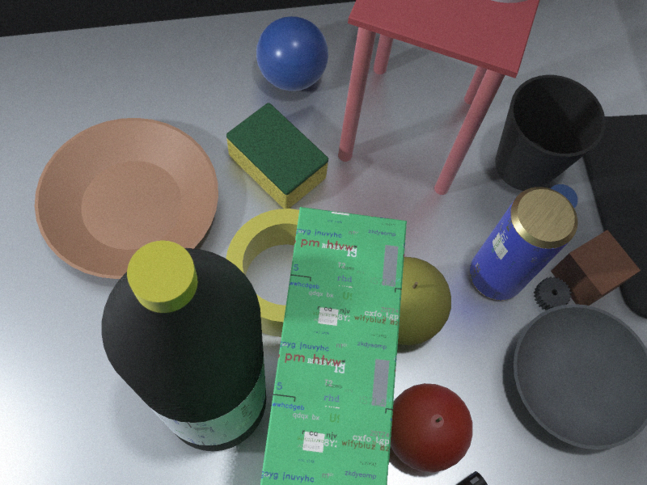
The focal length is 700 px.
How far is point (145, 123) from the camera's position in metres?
0.679

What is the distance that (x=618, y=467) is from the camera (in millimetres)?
601

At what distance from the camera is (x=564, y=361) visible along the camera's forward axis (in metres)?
0.631

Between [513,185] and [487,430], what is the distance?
24.4cm

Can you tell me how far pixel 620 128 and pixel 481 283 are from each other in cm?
24.4

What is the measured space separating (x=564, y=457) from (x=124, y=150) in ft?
1.619

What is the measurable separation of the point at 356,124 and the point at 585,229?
0.252 metres

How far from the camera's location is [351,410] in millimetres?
328

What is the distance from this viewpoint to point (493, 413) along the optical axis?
613 mm

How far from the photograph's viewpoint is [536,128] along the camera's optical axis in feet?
2.315

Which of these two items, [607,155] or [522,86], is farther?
[607,155]

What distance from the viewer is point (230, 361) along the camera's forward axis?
14.63 inches

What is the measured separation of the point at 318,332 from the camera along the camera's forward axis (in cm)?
34.1

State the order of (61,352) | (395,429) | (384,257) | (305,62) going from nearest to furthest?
(384,257), (395,429), (61,352), (305,62)

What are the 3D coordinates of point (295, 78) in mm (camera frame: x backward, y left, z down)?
(-685, 27, -161)

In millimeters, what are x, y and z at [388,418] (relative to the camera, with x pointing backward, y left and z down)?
(-327, -31, 82)

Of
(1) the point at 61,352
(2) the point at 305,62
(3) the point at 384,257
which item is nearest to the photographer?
(3) the point at 384,257

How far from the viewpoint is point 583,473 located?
23.52 inches

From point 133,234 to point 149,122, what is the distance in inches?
4.44

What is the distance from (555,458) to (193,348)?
1.271 feet

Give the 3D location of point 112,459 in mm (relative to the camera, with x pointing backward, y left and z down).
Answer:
(-578, 174, 180)

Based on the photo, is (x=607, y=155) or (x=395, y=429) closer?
(x=395, y=429)
